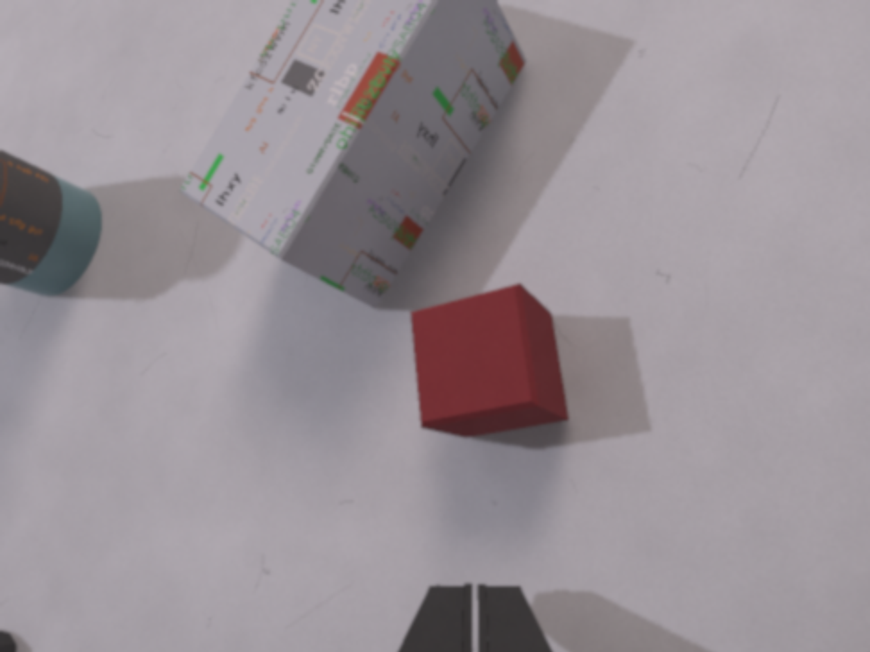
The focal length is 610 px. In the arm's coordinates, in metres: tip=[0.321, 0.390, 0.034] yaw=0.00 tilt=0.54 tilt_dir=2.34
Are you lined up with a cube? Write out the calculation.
Cube: pixel (487, 364)
Going straight down, the gripper lands at: (503, 587)
Gap right in the image ≈ 0.007 m (as if seen from straight overhead; perspective puts the point's pixel left of the landing spot)
Gap up in the image ≈ 0.045 m
Image right, in the arm's axes = (cos(yaw), sin(yaw)) = (cos(0.00), sin(0.00)) = (1.000, 0.000)
Image up, in the arm's axes = (-sin(yaw), cos(yaw)) = (0.000, 1.000)
Move = gap right * image right + gap up * image up = 0.007 * (1.000, 0.000) + 0.045 * (0.000, 1.000) = (0.007, 0.045) m
Goal = tip + move = (0.321, 0.390) + (0.007, 0.045) = (0.328, 0.435) m
Length of the move = sqrt(0.007^2 + 0.045^2) = 0.046 m
Lined up (within 0.02 m)? 0.046 >= 0.02, so no
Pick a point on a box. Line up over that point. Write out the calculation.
Box: pixel (355, 131)
Going straight down, the gripper lands at: (503, 587)
Gap right in the image ≈ -0.017 m
Gap up in the image ≈ 0.095 m
Image right, in the arm's axes = (cos(yaw), sin(yaw)) = (cos(0.00), sin(0.00)) = (1.000, 0.000)
Image up, in the arm's axes = (-sin(yaw), cos(yaw)) = (0.000, 1.000)
Move = gap right * image right + gap up * image up = -0.017 * (1.000, 0.000) + 0.095 * (0.000, 1.000) = (-0.017, 0.095) m
Goal = tip + move = (0.321, 0.390) + (-0.017, 0.095) = (0.304, 0.485) m
Length of the move = sqrt((-0.017)^2 + 0.095^2) = 0.097 m
Lined up before the move (within 0.02 m)? 0.097 >= 0.02, so no
